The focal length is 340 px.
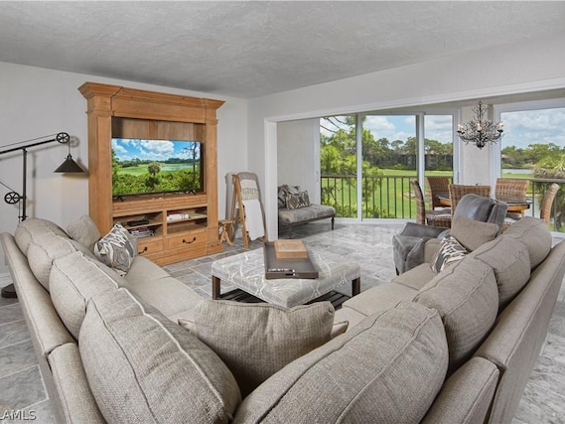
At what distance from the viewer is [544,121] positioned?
6076 mm

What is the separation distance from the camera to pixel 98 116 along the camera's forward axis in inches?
150

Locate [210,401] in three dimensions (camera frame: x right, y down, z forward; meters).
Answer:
(-0.14, 0.36, 0.66)

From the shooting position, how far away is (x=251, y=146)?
5801mm

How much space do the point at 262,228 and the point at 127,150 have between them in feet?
7.63

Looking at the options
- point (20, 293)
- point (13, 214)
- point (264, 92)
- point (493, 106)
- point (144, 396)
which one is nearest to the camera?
point (144, 396)

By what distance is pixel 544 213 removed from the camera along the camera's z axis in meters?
4.93

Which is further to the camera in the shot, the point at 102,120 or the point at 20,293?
the point at 102,120

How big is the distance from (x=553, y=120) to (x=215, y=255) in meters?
6.18

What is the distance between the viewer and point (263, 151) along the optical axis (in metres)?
5.58

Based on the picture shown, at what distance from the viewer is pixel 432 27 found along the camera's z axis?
2.75 m

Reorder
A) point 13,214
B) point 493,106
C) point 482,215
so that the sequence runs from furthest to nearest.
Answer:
point 493,106, point 13,214, point 482,215

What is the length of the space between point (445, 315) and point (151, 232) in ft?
13.2

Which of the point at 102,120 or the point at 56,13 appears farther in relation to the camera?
the point at 102,120

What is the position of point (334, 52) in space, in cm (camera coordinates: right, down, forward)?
(50, -155, 333)

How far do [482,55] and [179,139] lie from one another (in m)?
3.77

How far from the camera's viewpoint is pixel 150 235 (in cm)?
438

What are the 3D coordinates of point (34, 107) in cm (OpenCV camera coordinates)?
(-270, -113, 373)

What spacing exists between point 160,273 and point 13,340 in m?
1.13

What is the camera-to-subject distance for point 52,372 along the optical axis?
1.00 metres

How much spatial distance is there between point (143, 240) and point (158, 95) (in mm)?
1791

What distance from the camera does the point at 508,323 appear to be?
1185mm

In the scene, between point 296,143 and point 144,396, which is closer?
point 144,396
